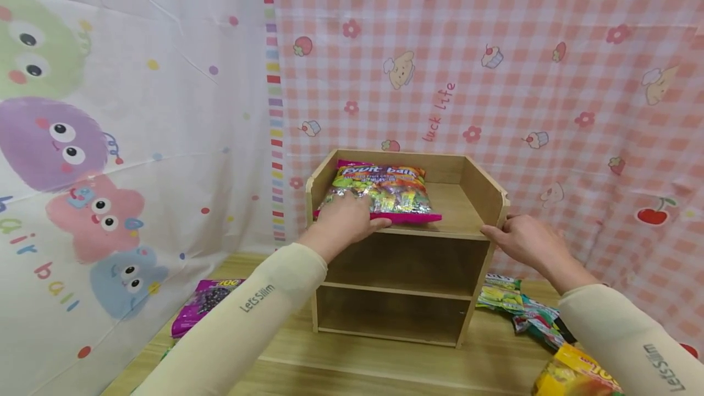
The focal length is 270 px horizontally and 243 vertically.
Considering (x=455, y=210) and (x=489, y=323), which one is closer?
(x=455, y=210)

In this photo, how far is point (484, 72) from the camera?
1.849ft

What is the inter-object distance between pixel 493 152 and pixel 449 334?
467mm

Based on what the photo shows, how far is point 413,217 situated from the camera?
1.516 ft

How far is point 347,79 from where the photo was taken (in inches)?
23.76

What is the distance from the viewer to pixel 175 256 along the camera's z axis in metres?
0.665

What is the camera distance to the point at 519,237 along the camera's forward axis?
378 mm

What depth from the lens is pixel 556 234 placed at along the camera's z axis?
38.6 centimetres

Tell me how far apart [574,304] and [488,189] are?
23.6cm

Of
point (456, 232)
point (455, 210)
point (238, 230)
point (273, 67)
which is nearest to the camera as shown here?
point (456, 232)

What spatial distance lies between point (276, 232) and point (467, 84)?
0.661 meters

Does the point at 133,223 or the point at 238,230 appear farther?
the point at 238,230

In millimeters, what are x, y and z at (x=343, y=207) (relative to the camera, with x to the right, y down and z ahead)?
(-16, 16, 406)

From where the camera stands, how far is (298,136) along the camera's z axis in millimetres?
669

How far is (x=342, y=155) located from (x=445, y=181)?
25.8 cm

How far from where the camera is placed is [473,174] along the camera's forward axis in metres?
0.573

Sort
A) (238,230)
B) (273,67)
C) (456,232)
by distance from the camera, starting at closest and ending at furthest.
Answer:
(456,232) < (273,67) < (238,230)

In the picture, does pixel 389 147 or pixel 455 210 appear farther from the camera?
pixel 389 147

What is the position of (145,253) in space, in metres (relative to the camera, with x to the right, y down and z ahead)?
(-0.440, 0.130, 0.578)

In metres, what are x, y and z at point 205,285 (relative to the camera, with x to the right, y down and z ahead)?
(-0.360, 0.233, 0.662)

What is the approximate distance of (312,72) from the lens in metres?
0.598

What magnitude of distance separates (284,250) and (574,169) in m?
0.667

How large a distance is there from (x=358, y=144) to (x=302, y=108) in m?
0.160
